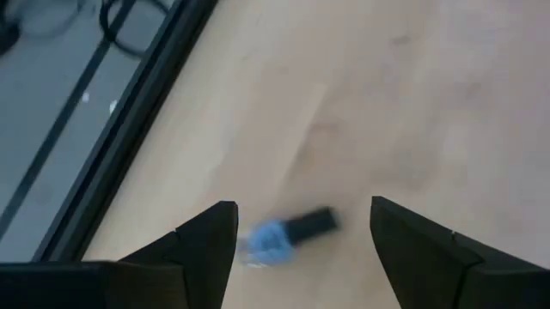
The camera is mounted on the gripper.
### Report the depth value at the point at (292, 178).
Depth: 18.0 cm.

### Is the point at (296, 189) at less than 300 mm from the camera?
yes

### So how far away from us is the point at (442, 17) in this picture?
About 18.4 cm from the camera.

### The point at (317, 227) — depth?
The camera is 16.2 cm from the point at (317, 227).

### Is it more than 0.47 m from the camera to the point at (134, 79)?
no

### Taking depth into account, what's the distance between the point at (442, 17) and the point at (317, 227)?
About 16.2 cm apart.

